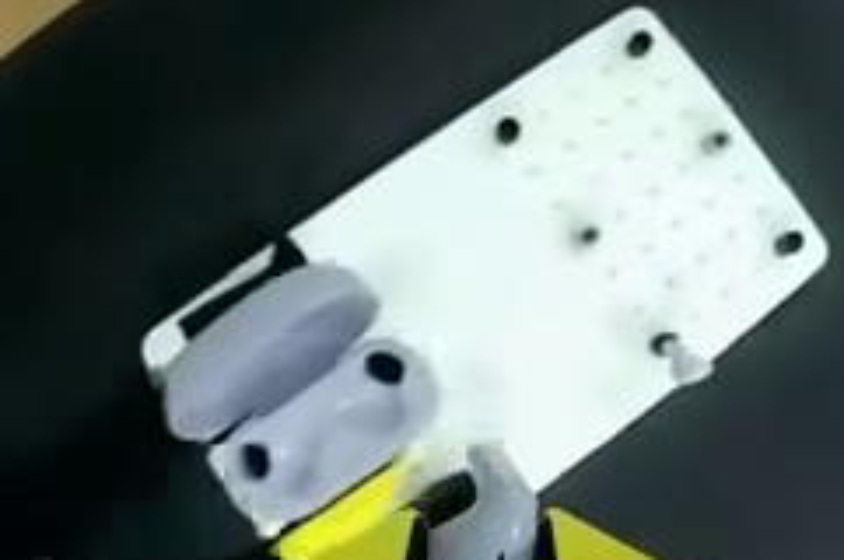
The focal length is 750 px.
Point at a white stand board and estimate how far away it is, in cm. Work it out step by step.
Position in the image: (597, 225)
Endpoints: (460, 117), (648, 408)
Apparent size = √((648 - 460)² + (408 - 117)²) = 346 px
Real size ≈ 15.9 cm
Distance from the camera = focal length · real size / apparent size = 750 · 15.9 / 346 = 34.5 cm
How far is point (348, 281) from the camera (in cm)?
13.8
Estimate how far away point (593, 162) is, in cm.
34.2
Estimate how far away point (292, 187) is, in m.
0.34
